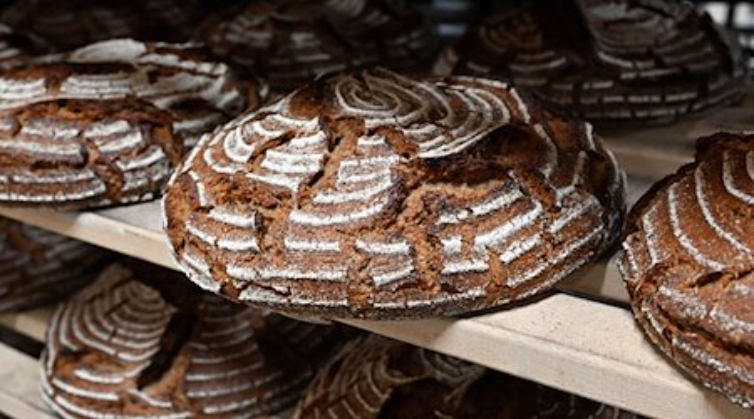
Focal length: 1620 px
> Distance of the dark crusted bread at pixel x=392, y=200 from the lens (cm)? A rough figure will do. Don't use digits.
Ninety-one centimetres.
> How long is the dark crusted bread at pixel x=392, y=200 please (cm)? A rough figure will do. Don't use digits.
Twenty-six centimetres.
